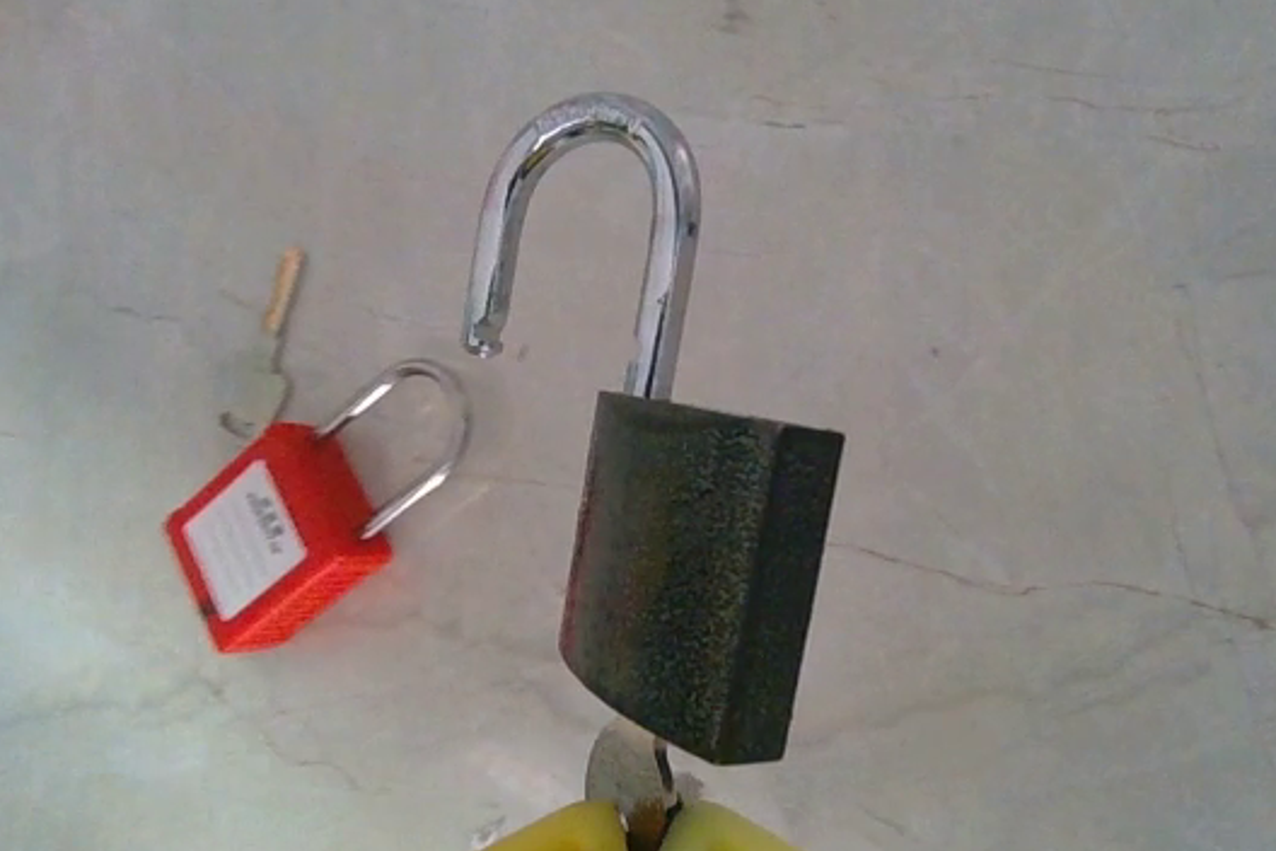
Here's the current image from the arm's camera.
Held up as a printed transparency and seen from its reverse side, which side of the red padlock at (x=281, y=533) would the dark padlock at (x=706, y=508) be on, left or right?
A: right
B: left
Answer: B
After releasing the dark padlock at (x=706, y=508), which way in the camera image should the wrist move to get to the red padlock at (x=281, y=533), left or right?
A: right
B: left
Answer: B
